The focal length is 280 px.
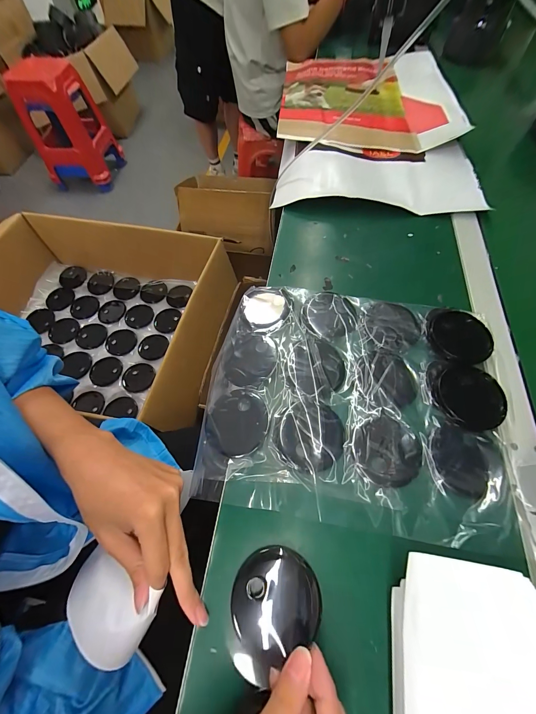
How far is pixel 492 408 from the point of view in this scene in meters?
0.313

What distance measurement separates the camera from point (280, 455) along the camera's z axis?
293 millimetres

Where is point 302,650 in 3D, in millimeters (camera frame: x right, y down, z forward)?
(26, 215, 202)

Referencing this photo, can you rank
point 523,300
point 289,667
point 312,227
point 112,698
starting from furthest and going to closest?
point 523,300, point 312,227, point 112,698, point 289,667

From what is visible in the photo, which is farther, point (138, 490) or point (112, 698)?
point (112, 698)

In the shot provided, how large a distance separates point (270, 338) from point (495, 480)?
0.926 feet

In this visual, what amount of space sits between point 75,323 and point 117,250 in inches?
26.60

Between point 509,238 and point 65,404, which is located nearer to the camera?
point 65,404

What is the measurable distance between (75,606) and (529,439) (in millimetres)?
500

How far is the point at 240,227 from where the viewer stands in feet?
3.200

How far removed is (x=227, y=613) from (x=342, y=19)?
1.181 m

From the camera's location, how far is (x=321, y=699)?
0.596ft

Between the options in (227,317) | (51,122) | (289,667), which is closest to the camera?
(289,667)

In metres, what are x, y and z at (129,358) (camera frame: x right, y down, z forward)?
(-0.355, 0.003, 0.702)

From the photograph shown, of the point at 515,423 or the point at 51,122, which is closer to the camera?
the point at 515,423

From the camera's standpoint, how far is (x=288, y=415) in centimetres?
30.7

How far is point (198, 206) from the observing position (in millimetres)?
961

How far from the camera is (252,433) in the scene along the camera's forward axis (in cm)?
30.1

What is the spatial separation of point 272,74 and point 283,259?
100.3cm

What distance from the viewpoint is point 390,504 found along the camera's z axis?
27.8 cm

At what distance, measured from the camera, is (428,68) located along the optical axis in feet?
2.349

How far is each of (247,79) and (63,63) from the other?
1.534m

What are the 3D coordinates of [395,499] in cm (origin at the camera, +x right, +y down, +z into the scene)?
(12.9, 14.5, 27.9)
